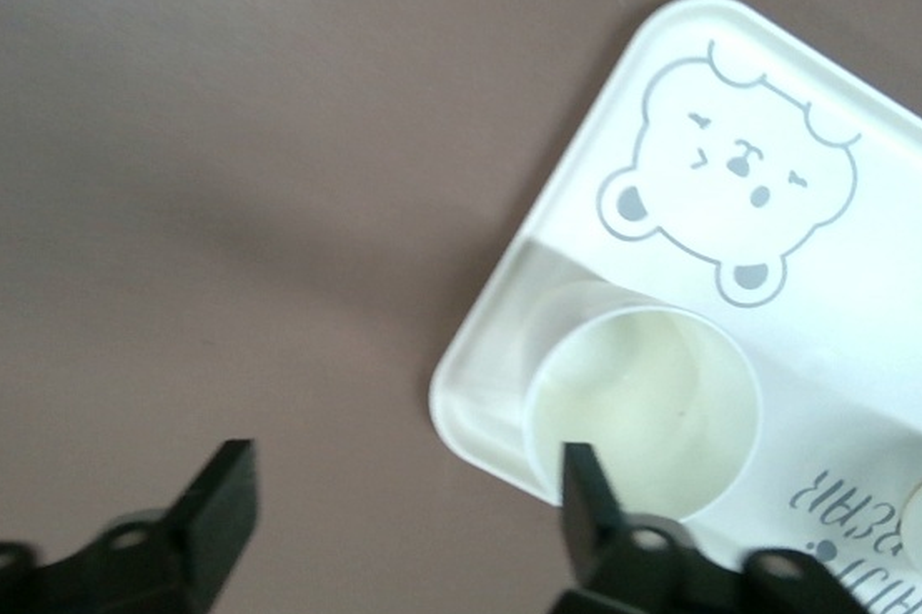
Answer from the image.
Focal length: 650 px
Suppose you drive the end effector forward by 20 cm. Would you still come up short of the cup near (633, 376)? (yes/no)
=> no
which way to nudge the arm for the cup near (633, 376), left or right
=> right
